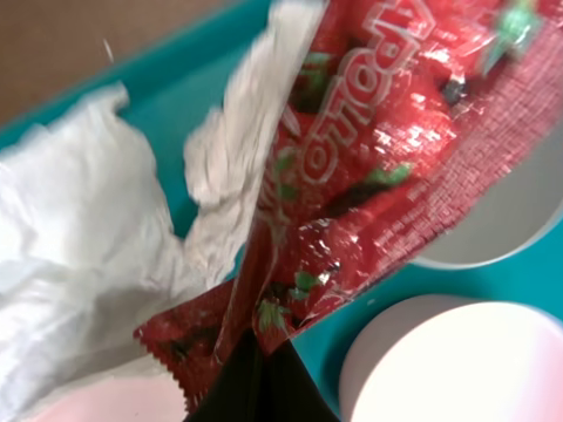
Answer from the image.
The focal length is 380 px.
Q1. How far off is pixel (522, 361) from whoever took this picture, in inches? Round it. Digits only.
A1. 7

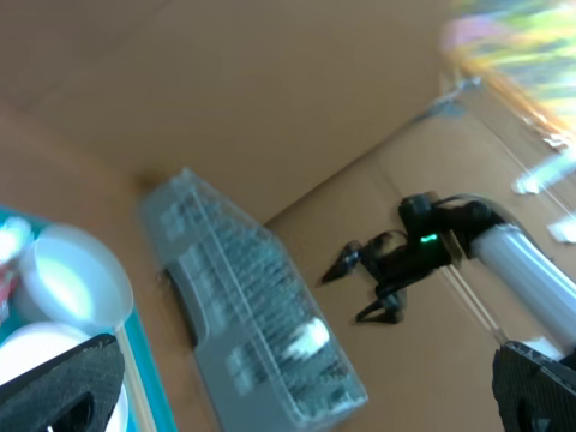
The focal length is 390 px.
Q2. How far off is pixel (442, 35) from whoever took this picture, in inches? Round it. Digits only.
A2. 34

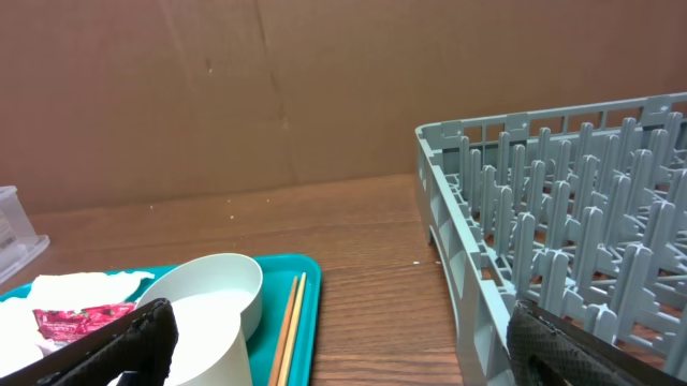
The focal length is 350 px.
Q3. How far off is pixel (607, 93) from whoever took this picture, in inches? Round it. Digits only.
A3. 21

